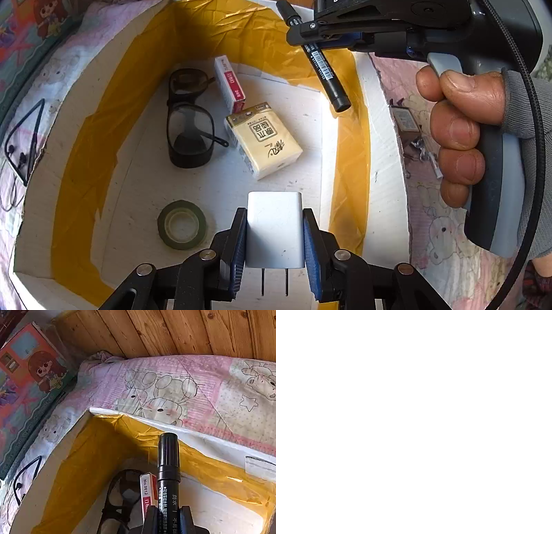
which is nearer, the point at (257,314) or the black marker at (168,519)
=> The black marker at (168,519).
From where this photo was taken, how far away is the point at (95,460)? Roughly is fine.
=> 26 cm.
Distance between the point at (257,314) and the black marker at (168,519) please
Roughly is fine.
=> 35 cm.
